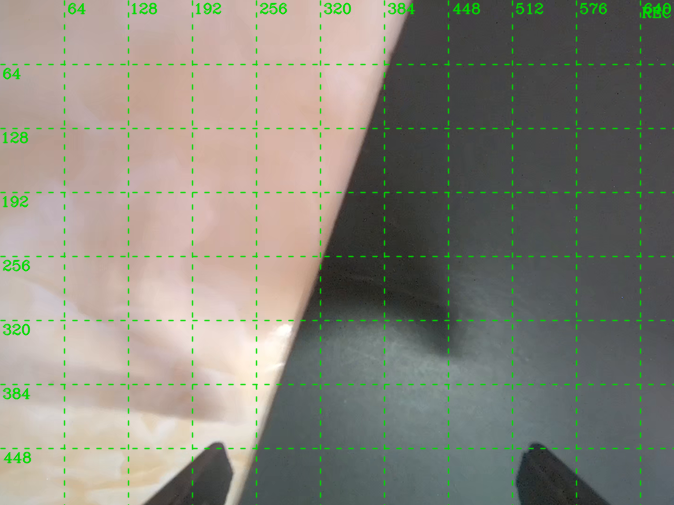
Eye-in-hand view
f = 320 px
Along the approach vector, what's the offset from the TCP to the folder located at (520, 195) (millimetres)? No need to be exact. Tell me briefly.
31 mm from the fingertips.
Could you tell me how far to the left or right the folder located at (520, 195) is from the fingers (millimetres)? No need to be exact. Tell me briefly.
From here, 44 mm right.
